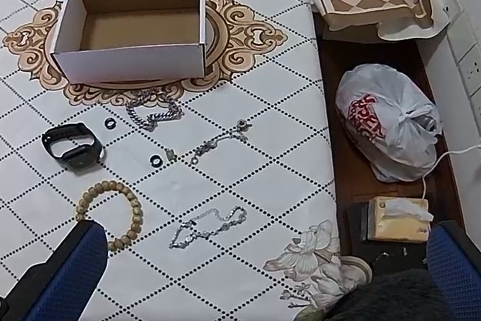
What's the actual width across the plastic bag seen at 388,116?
0.191 m.
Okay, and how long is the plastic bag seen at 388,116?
0.306 m.
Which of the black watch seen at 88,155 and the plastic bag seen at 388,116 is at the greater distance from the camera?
The plastic bag.
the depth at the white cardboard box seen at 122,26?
0.487 m.
